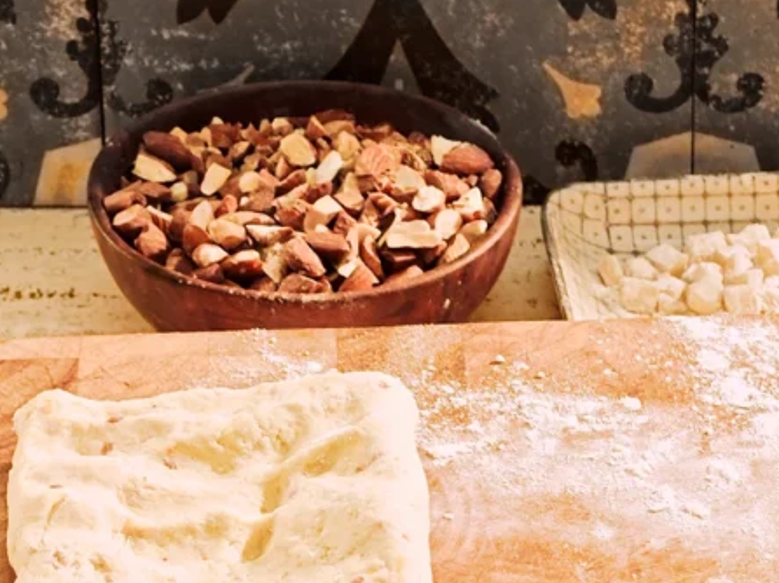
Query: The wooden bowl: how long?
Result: 17.3cm
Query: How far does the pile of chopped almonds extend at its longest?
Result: 16.1cm
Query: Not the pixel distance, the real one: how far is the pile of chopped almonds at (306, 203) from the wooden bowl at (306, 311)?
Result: 8.9cm
